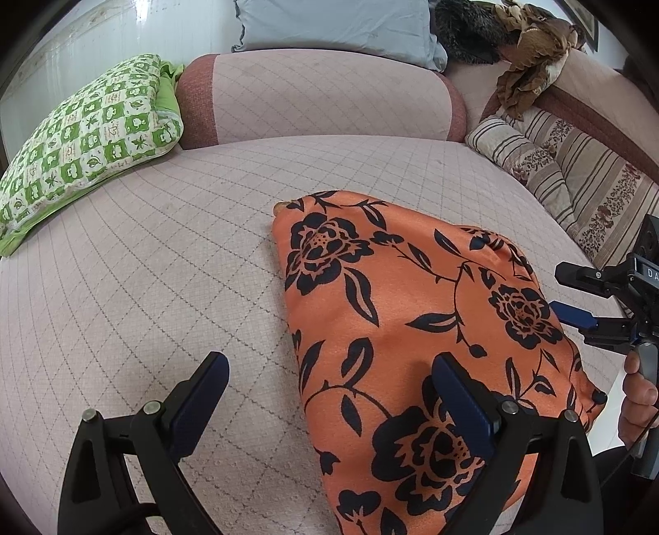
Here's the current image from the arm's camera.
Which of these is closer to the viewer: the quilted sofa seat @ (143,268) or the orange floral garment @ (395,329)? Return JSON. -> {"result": "orange floral garment"}
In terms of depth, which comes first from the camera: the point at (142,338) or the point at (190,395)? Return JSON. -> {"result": "point at (190,395)"}
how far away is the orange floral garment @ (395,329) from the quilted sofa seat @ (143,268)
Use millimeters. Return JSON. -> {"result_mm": 247}
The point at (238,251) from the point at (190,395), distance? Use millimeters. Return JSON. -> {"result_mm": 186}
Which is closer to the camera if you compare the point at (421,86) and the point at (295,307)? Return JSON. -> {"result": "point at (295,307)"}
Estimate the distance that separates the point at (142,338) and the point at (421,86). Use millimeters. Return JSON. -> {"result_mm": 788}
